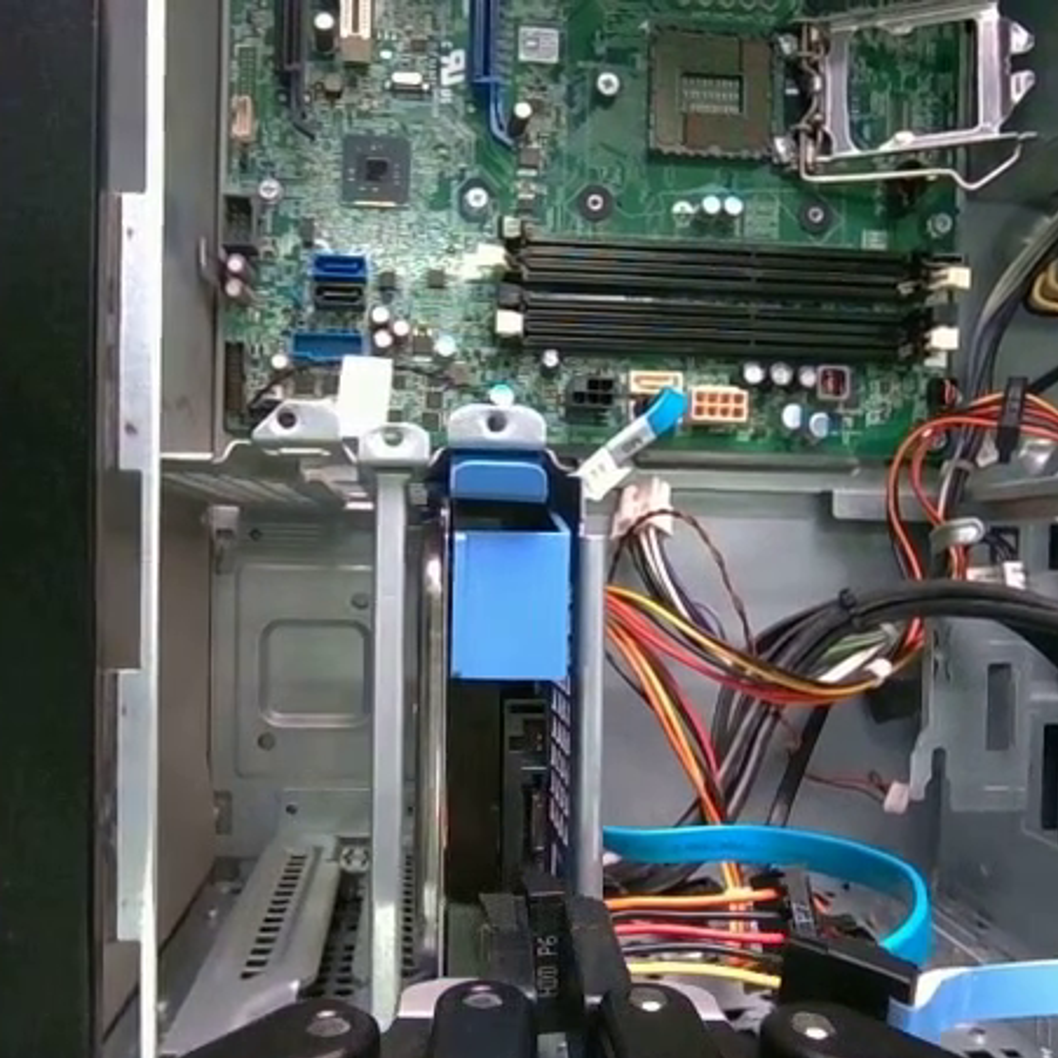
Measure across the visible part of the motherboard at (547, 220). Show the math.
Physical span ≈ 24.4 cm
Endpoints: (224, 212), (956, 232)
Span in the image = √((956 − 224)² + (232 − 212)²) = 732 px
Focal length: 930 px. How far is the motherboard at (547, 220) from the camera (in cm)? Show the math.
Depth = focal length × physical span / span in the image = 930 × 24.4 / 732 = 31.0 cm
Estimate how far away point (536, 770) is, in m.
0.170
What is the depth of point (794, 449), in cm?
31.3
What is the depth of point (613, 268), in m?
0.299
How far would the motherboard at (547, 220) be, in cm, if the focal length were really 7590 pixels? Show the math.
Depth = focal length × physical span / span in the image = 7590 × 24.4 / 732 = 253.0 cm
